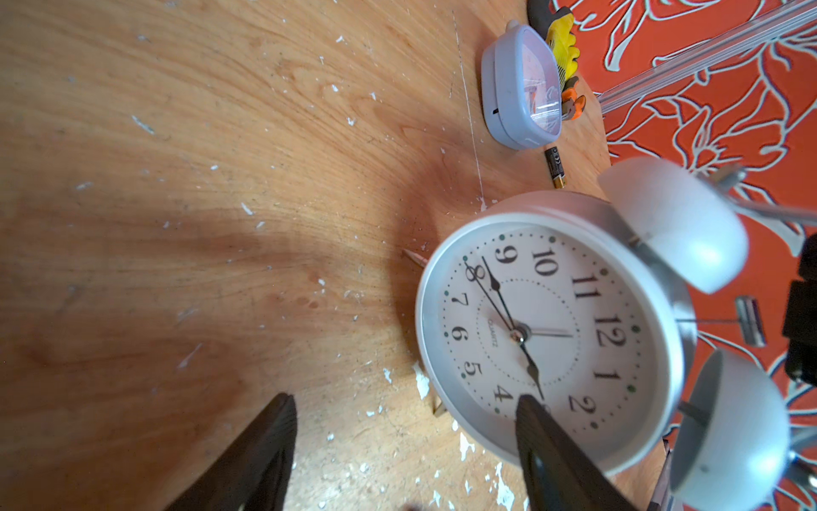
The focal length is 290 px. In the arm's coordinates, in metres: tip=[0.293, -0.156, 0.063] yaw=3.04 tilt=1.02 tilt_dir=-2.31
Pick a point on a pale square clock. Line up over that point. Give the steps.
Pale square clock: at (522, 85)
Going straight down, the gripper lands at: (341, 391)
Error right in the image ≈ 0.126 m
Error up in the image ≈ 0.208 m
Image right, in the arm's axes = (cos(yaw), sin(yaw)) = (cos(3.04), sin(3.04)) = (-0.995, 0.101)
Image up, in the arm's axes = (-sin(yaw), cos(yaw)) = (-0.101, -0.995)
Move = error right × image right + error up × image up = 0.126 × (-0.995, 0.101) + 0.208 × (-0.101, -0.995) = (-0.146, -0.194) m
Goal = tip + move = (0.293, -0.156) + (-0.146, -0.194) = (0.147, -0.350) m
Distance to move = √((-0.146)² + (-0.194)²) = 0.243 m
Lined up already (within 0.02 m)? 0.243 ≥ 0.02, so no
